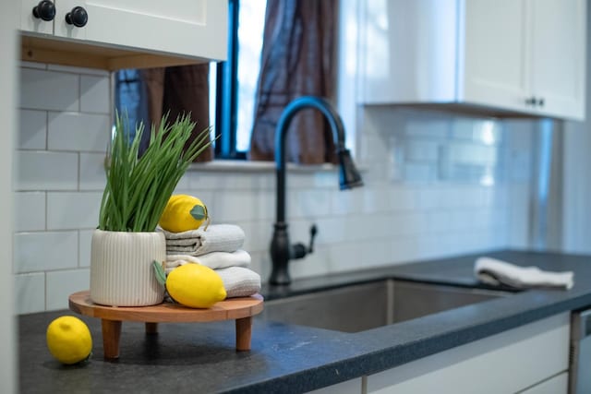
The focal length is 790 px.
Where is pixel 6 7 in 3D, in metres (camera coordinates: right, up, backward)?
(-0.34, 0.22, -0.93)

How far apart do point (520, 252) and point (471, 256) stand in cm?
30

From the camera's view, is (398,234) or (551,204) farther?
(551,204)

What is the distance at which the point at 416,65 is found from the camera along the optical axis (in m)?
2.58

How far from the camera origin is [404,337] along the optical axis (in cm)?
153

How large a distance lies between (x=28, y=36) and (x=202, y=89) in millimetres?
664

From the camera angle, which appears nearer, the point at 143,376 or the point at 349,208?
the point at 143,376

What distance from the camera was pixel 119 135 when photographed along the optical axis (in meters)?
1.30

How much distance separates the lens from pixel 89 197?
1.82 m

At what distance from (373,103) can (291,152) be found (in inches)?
15.8

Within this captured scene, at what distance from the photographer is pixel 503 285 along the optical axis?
239cm

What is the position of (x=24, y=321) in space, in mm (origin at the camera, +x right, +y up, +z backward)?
(-558, -257, -1632)

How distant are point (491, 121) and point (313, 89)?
4.14ft

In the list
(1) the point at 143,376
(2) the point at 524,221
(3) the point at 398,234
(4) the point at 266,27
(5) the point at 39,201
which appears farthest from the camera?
(2) the point at 524,221

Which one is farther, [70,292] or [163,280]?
[70,292]

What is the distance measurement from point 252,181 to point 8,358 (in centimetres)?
141

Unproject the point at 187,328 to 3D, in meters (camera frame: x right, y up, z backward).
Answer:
(-0.22, -0.27, -1.59)

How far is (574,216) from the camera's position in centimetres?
401

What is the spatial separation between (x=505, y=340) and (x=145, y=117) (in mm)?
1015

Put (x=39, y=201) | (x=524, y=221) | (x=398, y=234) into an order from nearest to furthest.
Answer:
(x=39, y=201) < (x=398, y=234) < (x=524, y=221)

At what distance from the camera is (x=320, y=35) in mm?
2533

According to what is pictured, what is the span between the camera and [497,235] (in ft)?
11.7

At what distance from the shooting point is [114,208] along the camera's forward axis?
50.9 inches
